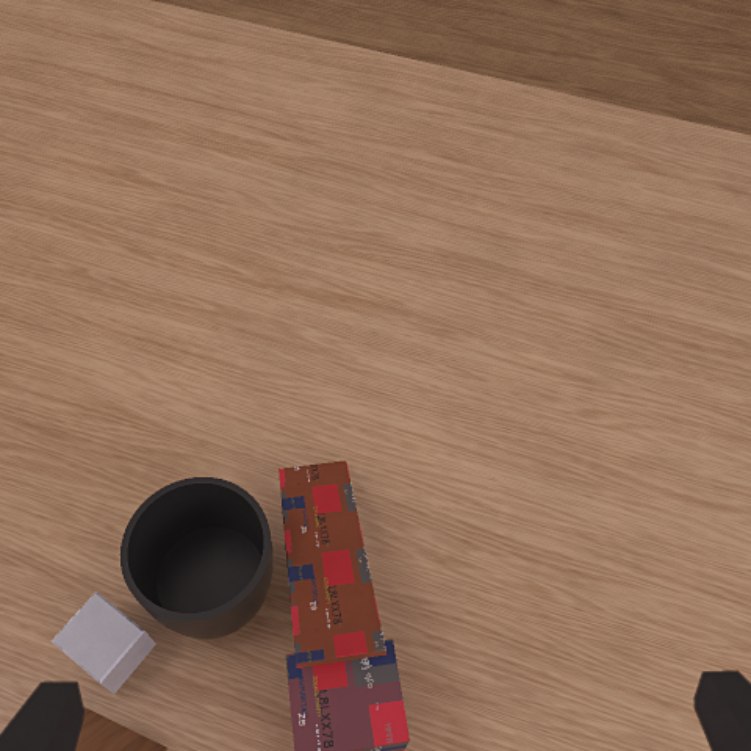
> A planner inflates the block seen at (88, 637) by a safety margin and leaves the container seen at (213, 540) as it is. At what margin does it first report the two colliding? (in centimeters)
about 0.9 centimetres
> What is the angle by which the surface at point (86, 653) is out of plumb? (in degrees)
about 90 deg
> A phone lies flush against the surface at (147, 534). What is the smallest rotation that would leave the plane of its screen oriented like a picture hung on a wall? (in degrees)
about 3 deg
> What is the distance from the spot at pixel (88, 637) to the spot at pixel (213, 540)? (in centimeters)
about 10.3 centimetres
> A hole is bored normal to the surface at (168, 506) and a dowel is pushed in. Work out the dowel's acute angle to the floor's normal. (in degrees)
about 88 deg
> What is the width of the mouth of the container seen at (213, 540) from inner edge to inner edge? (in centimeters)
about 8.2 centimetres
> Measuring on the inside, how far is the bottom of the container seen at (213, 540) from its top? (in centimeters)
about 6.3 centimetres
